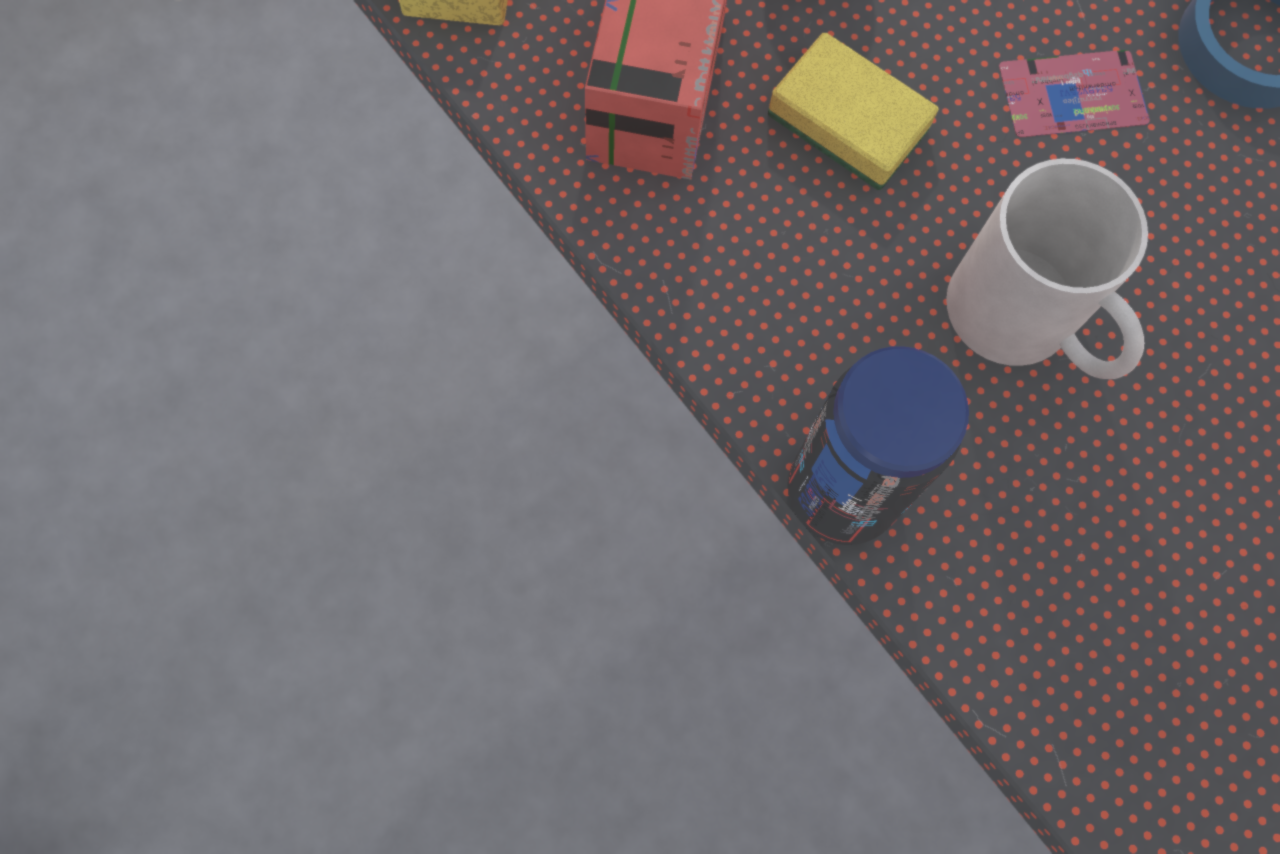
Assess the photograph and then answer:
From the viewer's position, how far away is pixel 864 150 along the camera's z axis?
0.752 metres

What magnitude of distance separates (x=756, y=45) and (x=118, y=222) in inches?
49.79

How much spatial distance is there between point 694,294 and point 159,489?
3.743 feet

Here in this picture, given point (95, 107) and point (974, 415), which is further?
point (95, 107)

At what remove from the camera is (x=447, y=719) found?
62.51 inches

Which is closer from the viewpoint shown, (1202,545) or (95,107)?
(1202,545)

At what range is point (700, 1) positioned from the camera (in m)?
0.717

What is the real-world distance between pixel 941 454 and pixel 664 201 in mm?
277

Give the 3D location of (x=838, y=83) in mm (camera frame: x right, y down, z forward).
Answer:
(120, -207, 766)

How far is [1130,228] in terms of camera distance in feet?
2.190

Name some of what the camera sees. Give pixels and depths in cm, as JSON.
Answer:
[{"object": "jar", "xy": [877, 444], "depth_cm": 56.7}, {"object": "sponge", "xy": [851, 110], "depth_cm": 76.0}]

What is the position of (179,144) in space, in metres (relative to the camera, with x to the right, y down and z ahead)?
(-0.659, -0.404, 1.817)

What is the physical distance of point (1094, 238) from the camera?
70.6 cm

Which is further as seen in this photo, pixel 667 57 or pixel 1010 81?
pixel 1010 81

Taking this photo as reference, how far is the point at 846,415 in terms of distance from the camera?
571 millimetres

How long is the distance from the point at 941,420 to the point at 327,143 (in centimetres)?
144.1

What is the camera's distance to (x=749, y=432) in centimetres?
72.5

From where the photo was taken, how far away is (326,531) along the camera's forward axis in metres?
1.655
